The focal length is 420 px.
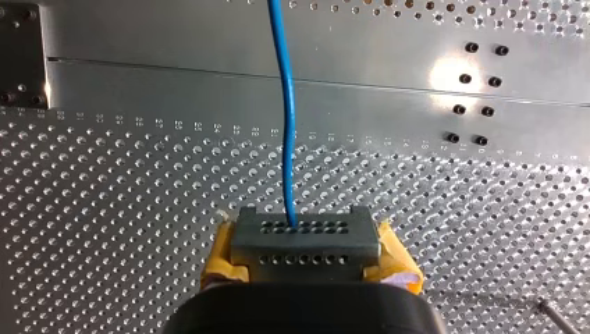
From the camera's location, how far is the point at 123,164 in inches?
17.69

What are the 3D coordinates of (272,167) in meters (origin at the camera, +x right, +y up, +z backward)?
(-0.027, 0.012, -0.450)

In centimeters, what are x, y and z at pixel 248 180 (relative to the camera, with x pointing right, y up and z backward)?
(-5.3, -0.2, -45.5)

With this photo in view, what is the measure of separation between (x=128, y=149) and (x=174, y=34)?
0.424 ft

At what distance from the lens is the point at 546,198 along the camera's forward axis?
0.462 meters

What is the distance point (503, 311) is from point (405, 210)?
0.597 ft

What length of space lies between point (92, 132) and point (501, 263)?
1.559ft

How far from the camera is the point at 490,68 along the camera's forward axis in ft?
1.376

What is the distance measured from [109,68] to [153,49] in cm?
5.0

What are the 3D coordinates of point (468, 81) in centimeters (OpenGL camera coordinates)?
(17.1, 9.7, -41.9)

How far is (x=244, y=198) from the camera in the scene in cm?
46.3

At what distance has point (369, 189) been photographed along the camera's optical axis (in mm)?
460

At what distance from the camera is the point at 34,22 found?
400 mm

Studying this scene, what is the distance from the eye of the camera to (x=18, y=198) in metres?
0.460

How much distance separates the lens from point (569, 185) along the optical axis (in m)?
0.458

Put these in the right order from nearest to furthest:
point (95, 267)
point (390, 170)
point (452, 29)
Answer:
point (452, 29) → point (390, 170) → point (95, 267)

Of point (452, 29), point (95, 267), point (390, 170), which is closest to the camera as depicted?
point (452, 29)

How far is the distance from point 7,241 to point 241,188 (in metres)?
0.274

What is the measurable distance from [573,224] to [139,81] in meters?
0.494

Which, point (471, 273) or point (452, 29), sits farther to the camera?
point (471, 273)

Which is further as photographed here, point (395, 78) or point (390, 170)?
point (390, 170)

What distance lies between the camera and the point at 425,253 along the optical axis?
0.484 metres

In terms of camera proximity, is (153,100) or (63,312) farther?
(63,312)
